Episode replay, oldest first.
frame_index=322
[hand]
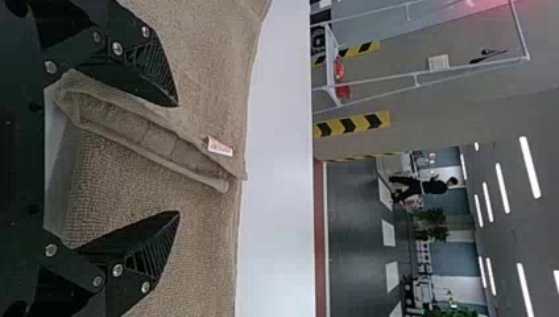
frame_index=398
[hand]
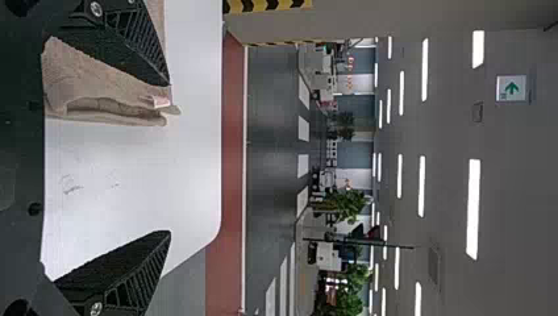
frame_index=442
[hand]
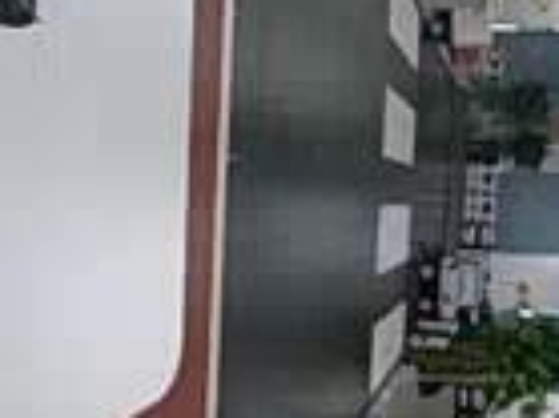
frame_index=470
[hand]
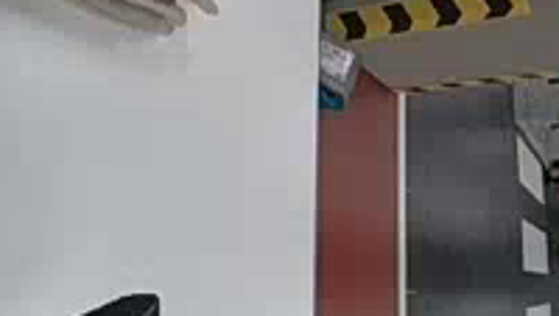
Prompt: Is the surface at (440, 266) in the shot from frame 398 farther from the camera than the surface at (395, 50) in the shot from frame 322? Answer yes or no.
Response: Yes

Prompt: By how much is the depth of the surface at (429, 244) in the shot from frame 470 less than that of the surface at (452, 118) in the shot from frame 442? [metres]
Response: 8.76 meters

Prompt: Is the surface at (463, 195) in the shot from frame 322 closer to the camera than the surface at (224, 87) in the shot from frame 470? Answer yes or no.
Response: No

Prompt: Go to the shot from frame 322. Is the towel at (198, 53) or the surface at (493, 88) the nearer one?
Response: The towel at (198, 53)

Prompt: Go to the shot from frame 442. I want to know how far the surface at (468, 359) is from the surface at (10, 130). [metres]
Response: Approx. 8.83 meters

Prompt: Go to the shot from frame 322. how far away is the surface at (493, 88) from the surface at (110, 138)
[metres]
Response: Approx. 2.19 meters

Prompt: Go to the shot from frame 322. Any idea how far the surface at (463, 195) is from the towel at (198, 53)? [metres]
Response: Approx. 14.63 meters

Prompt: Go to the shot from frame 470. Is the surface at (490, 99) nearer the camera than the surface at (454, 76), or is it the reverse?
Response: The surface at (454, 76)

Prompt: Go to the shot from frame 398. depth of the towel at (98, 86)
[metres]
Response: Approx. 0.26 meters

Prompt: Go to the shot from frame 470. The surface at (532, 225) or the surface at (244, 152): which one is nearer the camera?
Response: The surface at (244, 152)

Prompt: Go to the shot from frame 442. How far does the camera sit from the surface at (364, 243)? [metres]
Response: Approx. 6.12 meters

